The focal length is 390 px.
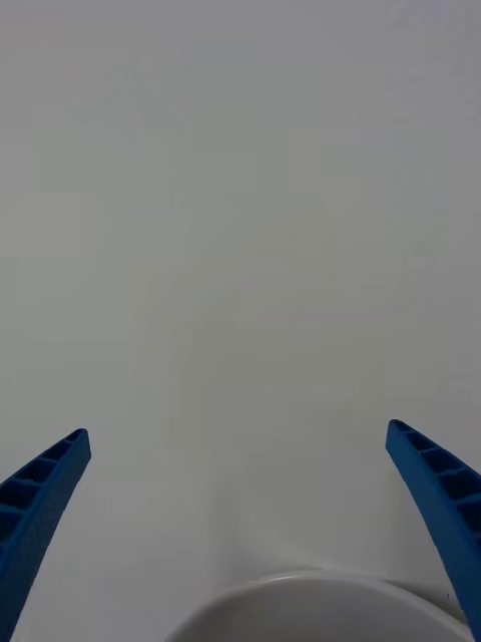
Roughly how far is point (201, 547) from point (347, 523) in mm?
92

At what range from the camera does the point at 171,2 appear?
0.755ft

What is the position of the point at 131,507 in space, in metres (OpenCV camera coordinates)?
(-0.071, 0.123, 0.259)

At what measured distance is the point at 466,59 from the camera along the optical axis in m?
0.178

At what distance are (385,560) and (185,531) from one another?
117mm

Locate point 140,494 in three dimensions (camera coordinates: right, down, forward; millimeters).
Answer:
(-64, 112, 255)

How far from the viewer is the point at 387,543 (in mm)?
202

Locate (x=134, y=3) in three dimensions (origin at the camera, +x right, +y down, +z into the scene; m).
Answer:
(-0.064, -0.196, 0.240)

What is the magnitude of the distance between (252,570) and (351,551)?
0.197ft

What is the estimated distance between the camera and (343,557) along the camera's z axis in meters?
0.210

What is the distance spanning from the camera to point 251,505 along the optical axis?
0.748 ft

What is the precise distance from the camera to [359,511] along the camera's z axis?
0.674 feet

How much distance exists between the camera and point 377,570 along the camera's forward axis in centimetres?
20.5

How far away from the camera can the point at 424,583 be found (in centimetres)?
19.8

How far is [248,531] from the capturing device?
0.751 ft
